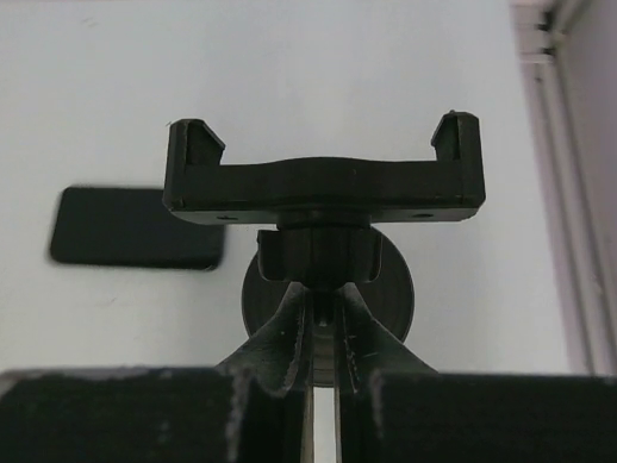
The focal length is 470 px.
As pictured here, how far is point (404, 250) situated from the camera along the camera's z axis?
0.389m

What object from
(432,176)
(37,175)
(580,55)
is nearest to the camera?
(432,176)

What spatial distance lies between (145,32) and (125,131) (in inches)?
4.25

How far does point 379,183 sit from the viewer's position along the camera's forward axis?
11.1 centimetres

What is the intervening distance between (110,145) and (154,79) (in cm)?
7.7

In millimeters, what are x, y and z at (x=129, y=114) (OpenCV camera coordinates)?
(-164, -107, 434)

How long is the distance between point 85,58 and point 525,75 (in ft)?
1.394

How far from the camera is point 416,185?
11.1cm

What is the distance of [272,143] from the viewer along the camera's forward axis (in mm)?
421

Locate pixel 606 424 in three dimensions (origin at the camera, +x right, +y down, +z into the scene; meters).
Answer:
(0.021, 0.013, 0.031)

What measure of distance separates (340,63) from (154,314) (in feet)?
0.925

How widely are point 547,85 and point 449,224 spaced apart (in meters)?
0.185

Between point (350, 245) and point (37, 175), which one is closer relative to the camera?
point (350, 245)

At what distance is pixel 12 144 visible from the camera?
43.0 cm

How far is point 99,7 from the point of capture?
0.471 m

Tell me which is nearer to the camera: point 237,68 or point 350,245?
point 350,245

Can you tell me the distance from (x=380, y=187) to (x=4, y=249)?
40.0 centimetres

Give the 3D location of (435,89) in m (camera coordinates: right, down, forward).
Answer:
(0.119, -0.133, 0.432)

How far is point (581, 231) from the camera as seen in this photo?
39.9 cm

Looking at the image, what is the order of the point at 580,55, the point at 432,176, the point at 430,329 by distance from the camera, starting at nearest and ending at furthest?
the point at 432,176, the point at 430,329, the point at 580,55

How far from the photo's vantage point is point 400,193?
0.364 ft

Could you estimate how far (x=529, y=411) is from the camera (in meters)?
0.032
